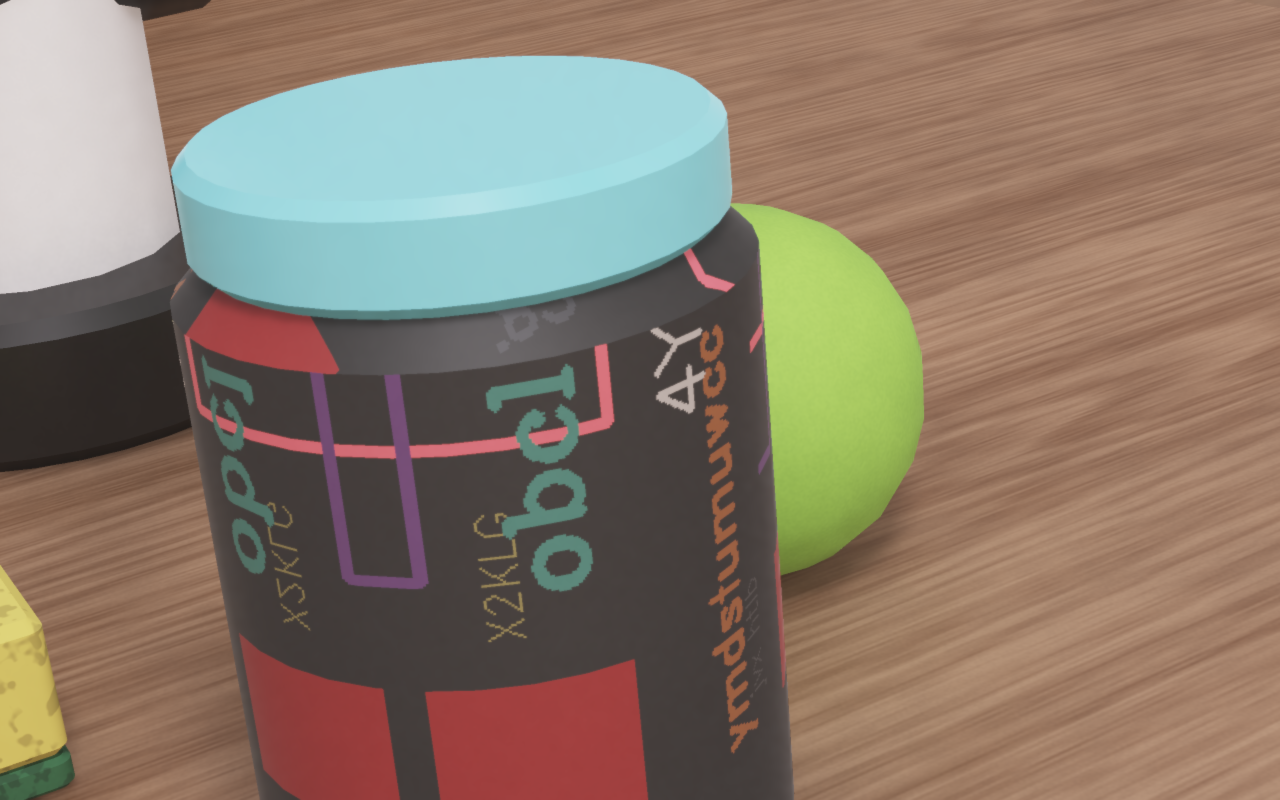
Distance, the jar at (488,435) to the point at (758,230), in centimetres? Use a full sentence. The vector from the jar at (488,435) to the point at (758,230) has a length of 13.3 centimeters.
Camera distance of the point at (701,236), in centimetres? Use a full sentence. From where the picture was taken, the point at (701,236) is about 26.1 centimeters away.
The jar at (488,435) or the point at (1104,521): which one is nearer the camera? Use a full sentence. Comparing the jar at (488,435) and the point at (1104,521), the smaller distance from the camera belongs to the jar at (488,435).
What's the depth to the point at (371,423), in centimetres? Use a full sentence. The distance between the lens and the point at (371,423) is 24.8 centimeters.
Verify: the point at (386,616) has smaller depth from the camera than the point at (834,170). yes
